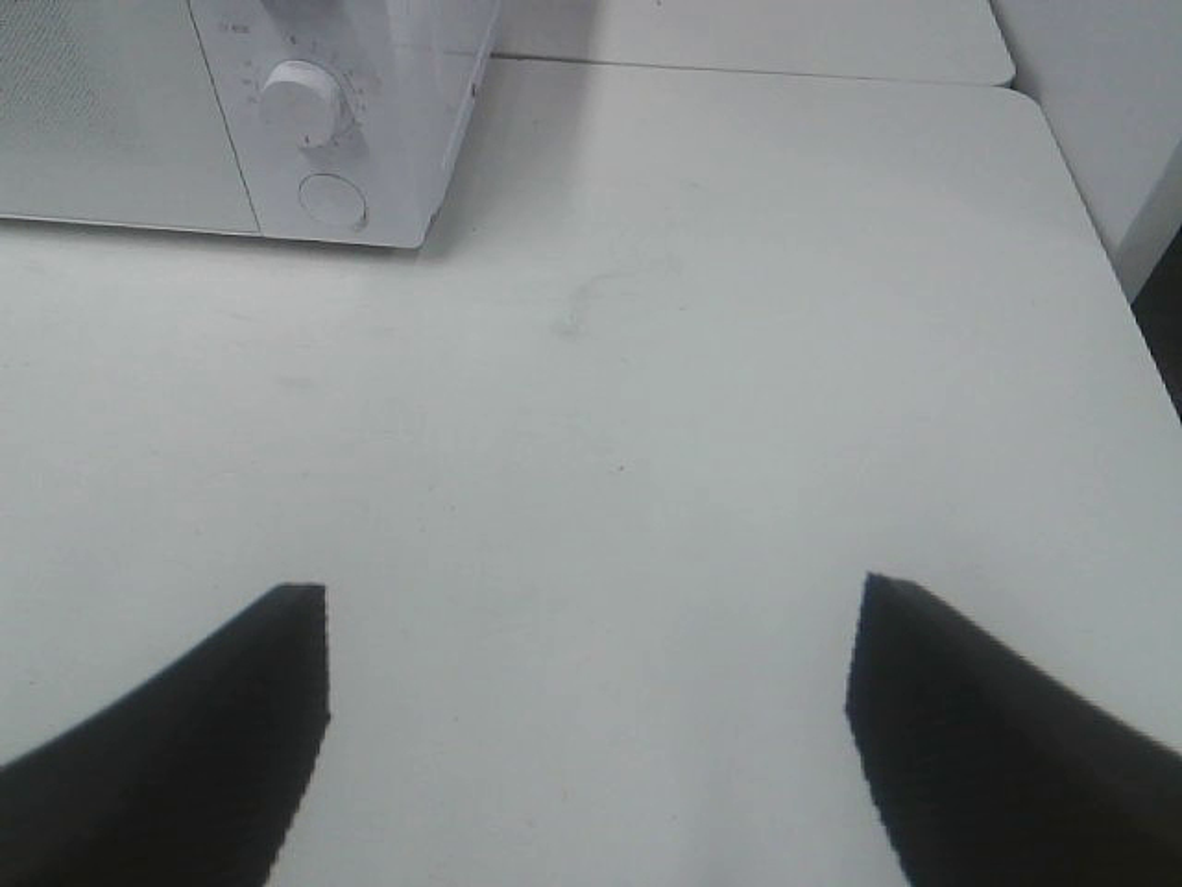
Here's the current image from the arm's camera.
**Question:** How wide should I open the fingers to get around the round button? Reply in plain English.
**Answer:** Around 3.6 cm, I'd say.

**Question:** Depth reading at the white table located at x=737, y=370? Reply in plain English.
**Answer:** Around 49.1 cm.

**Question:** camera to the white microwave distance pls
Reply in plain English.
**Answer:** The white microwave sits about 47.4 cm away.

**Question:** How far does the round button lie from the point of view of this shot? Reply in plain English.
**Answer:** The depth is 50.1 cm.

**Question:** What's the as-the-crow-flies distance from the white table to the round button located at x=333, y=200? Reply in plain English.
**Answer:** Somewhere around 23.7 cm.

